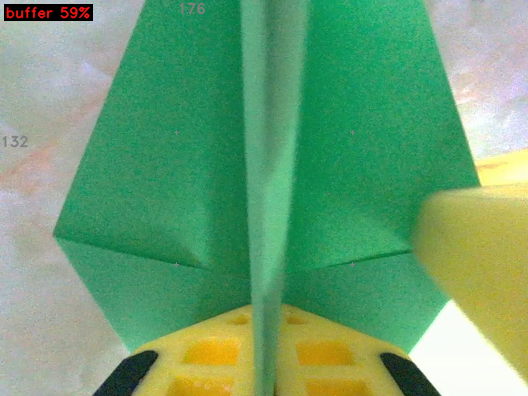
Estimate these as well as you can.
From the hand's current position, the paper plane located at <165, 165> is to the left.
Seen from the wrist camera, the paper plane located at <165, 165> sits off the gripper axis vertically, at 4.2 cm up.
